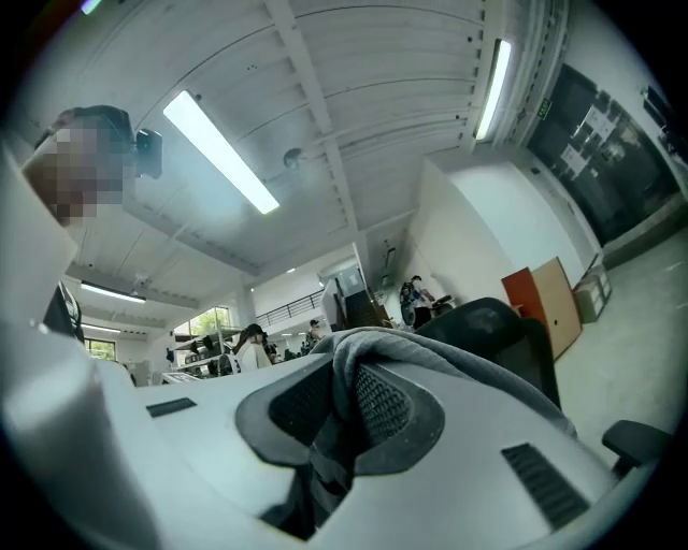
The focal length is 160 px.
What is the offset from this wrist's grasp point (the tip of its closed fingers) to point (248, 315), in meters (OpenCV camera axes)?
(-1.768, 0.739, 2.714)

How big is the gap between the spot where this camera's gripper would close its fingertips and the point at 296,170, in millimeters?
1994

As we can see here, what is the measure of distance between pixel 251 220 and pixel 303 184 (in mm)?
877

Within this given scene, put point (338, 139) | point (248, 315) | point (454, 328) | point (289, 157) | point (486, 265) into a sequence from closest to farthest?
point (454, 328) → point (289, 157) → point (338, 139) → point (486, 265) → point (248, 315)

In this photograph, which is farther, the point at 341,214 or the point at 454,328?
the point at 341,214

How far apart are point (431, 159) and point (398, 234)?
2.129 m

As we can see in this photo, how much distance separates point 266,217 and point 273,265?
3.854ft

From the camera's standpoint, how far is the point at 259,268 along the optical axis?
3052 millimetres

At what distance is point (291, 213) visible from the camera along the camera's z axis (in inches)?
85.53

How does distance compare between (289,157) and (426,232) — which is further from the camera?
(426,232)

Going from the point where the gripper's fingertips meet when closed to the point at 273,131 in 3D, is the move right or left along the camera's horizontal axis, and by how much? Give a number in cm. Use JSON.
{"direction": "left", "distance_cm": 61.4}

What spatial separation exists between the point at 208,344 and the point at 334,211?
312.8 centimetres

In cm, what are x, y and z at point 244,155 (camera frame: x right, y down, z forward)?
(-93.6, -115.3, 122.0)

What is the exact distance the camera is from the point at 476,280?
6.337 ft

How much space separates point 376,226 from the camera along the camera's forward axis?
2.820 m

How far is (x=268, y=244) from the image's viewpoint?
257.7cm

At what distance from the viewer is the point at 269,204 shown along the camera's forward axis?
1.409 m

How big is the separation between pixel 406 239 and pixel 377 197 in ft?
6.303

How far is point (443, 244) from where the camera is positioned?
2470mm

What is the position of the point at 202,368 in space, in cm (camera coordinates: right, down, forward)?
(-236.1, 161.9, 201.3)

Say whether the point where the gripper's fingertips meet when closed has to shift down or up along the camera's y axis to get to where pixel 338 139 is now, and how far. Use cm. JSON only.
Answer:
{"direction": "up", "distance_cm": 148.0}

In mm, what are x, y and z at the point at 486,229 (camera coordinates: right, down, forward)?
(1648, -510, 1443)

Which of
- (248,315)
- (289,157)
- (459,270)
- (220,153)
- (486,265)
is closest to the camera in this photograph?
(220,153)

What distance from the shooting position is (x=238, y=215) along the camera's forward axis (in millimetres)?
1823

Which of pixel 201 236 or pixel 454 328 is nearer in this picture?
pixel 454 328

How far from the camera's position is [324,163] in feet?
5.401

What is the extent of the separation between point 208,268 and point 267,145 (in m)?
2.343
